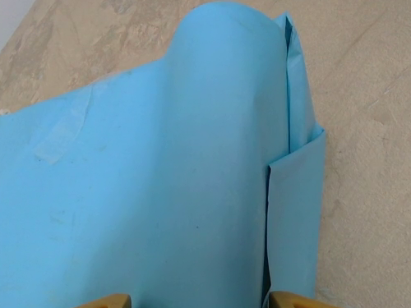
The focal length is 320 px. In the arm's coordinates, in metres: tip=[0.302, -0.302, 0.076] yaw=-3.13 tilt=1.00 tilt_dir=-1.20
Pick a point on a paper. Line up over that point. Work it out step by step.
Paper: at (143, 184)
Going straight down, the gripper lands at: (199, 306)
Gap right in the picture ~ -0.016 m
Gap up in the picture ~ 0.039 m
Picture right, in the arm's axes = (cos(yaw), sin(yaw)) = (cos(-3.13), sin(-3.13)) = (-1.000, -0.012)
Picture up, in the arm's axes = (-sin(yaw), cos(yaw)) = (0.012, -1.000)
Move = gap right * picture right + gap up * picture up = -0.016 * (-1.000, -0.012) + 0.039 * (0.012, -1.000) = (0.016, -0.039) m
Target = tip + move = (0.302, -0.302) + (0.016, -0.039) = (0.318, -0.341) m
Length of the move = sqrt(0.016**2 + (-0.039)**2) = 0.042 m
Already lined up (within 0.02 m)? 0.042 >= 0.02, so no
